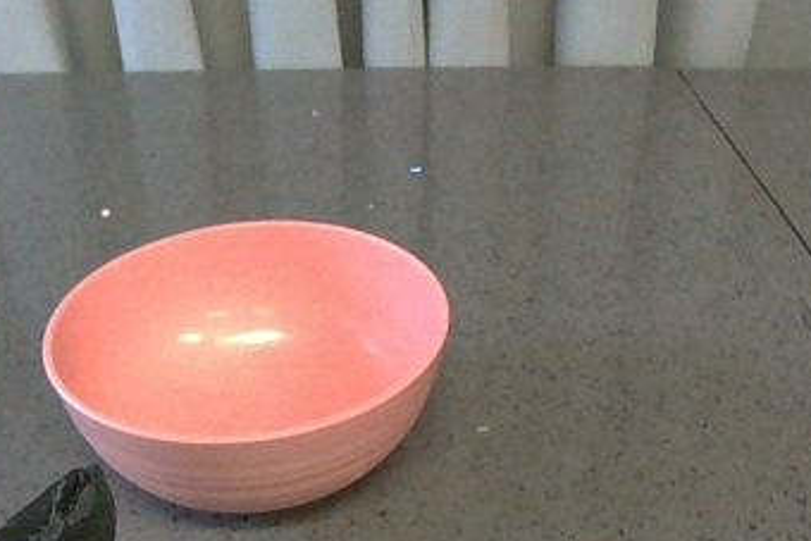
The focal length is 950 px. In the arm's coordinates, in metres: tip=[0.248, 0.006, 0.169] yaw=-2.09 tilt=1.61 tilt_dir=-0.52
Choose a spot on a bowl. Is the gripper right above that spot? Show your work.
Bowl: pixel (249, 361)
Spot straight below the gripper: below the image
Offset right in the image ≈ -0.071 m
Offset up in the image ≈ 0.251 m
Image right, in the arm's axes = (cos(yaw), sin(yaw)) = (cos(-2.09), sin(-2.09)) = (-0.496, -0.868)
Image up, in the arm's axes = (-sin(yaw), cos(yaw)) = (0.868, -0.496)
Move = offset right × image right + offset up × image up = -0.071 × (-0.496, -0.868) + 0.251 × (0.868, -0.496) = (0.253, -0.063) m
New position = tip + move = (0.248, 0.006) + (0.253, -0.063) = (0.501, -0.057) m
Length of the move = √(0.253² + (-0.063)²) = 0.261 m
Lined up (within 0.02 m)? 0.261 ≥ 0.02, so no
